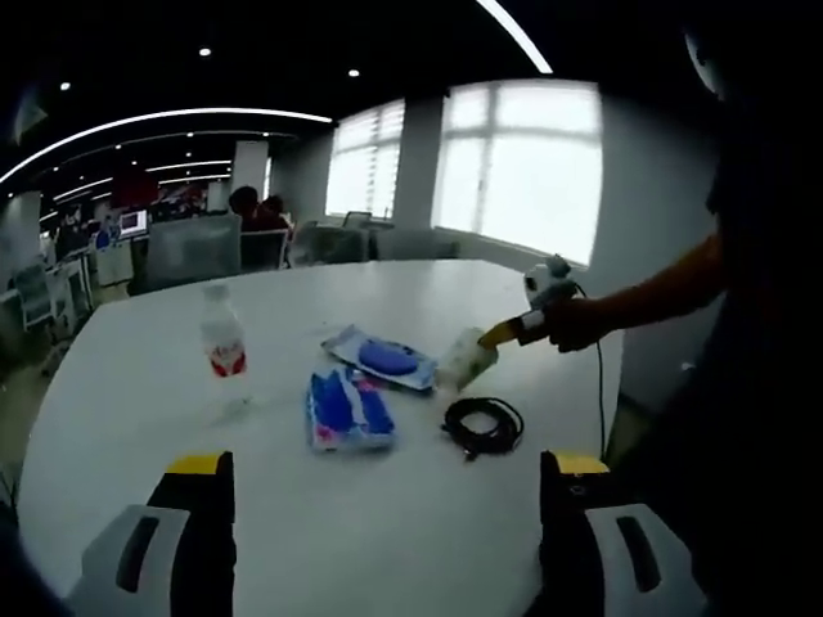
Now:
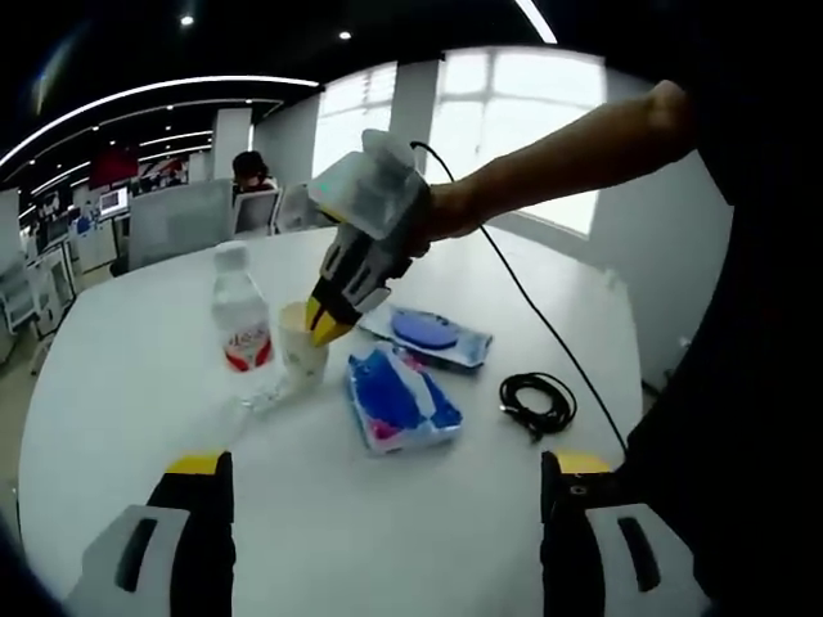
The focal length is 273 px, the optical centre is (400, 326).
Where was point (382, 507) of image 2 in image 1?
[312, 493]
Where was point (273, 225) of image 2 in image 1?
[283, 259]
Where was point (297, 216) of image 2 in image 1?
[304, 252]
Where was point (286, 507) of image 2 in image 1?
[239, 482]
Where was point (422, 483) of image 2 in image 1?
[350, 480]
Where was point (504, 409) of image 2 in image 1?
[444, 428]
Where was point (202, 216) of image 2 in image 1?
[213, 247]
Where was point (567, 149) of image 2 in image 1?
moved
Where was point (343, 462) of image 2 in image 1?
[291, 455]
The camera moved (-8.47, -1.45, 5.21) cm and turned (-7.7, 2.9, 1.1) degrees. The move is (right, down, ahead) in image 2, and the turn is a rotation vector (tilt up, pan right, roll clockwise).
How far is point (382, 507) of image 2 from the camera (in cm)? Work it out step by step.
Same point in image 1: (312, 493)
Lens distortion: too large to triangulate
Estimated depth ≈ 19.9 cm
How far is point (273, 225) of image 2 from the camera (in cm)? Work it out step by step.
Same point in image 1: (283, 259)
Lens distortion: too large to triangulate
Estimated depth ≈ 174.3 cm
